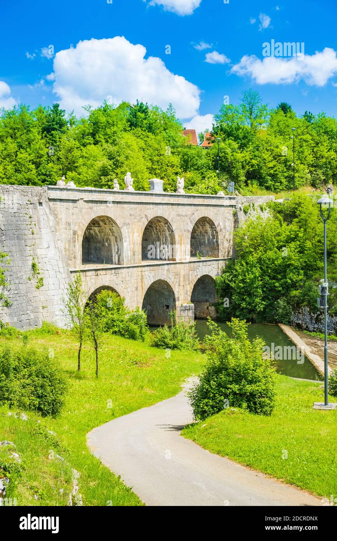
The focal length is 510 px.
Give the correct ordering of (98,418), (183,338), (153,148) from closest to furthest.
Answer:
(98,418) → (183,338) → (153,148)

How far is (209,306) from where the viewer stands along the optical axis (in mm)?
41688

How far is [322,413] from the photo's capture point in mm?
15781

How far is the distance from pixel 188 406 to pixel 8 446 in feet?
35.3

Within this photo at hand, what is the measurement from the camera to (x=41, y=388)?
14695mm

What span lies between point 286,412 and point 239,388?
6.80 feet

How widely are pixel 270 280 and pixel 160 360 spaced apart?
15.1 m

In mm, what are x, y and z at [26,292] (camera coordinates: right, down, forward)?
(-6790, 1071, 24609)

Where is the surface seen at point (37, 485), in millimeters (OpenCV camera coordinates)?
(-2062, 3391, 8094)

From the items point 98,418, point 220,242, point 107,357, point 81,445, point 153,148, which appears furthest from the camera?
point 153,148

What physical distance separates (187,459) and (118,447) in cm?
210

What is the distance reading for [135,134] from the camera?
184 feet

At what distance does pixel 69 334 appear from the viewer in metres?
25.2

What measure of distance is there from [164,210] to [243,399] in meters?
21.1

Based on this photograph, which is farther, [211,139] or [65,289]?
[211,139]

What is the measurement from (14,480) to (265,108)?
55.6 m

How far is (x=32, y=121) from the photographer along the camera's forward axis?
187 feet

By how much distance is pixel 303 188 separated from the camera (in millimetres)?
54625

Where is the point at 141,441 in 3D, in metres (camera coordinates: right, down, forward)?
(-0.71, 4.46, 13.38)

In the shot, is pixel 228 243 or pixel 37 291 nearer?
pixel 37 291

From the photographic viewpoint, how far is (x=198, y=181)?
161 ft

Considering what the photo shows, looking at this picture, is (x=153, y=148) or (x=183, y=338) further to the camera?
(x=153, y=148)

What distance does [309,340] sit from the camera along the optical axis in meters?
33.2
